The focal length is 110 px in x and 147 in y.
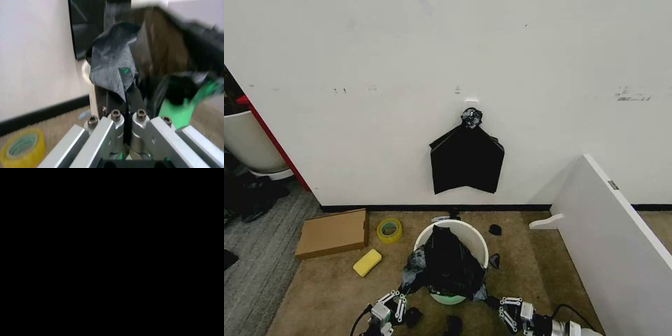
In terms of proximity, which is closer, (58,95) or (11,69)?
(11,69)

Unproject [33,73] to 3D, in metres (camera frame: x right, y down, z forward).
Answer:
(-0.331, -0.036, 0.485)

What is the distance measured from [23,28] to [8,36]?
0.162 ft

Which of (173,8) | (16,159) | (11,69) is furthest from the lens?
(173,8)

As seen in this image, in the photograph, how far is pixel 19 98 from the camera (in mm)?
482

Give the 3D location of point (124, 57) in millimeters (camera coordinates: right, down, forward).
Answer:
(15, -23, 126)

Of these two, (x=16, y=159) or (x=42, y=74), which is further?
(x=42, y=74)

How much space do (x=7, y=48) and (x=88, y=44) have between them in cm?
30.3

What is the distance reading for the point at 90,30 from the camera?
1.726 feet

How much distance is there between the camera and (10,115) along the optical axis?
0.484m

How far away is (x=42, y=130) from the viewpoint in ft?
1.665

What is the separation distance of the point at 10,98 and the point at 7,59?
125 mm

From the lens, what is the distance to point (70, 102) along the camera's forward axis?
60.2cm

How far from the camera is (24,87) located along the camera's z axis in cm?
48.1

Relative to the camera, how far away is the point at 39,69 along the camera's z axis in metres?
0.491

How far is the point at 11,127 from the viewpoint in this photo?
49.4cm

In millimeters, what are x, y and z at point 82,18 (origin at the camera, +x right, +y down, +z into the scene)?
(-122, -218, 492)

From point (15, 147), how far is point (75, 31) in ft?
1.311

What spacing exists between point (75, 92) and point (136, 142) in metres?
0.549

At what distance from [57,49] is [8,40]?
168mm

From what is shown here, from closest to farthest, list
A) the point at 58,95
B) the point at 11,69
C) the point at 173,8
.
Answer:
the point at 11,69
the point at 58,95
the point at 173,8

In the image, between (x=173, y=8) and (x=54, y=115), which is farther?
(x=173, y=8)

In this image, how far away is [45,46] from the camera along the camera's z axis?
480 millimetres
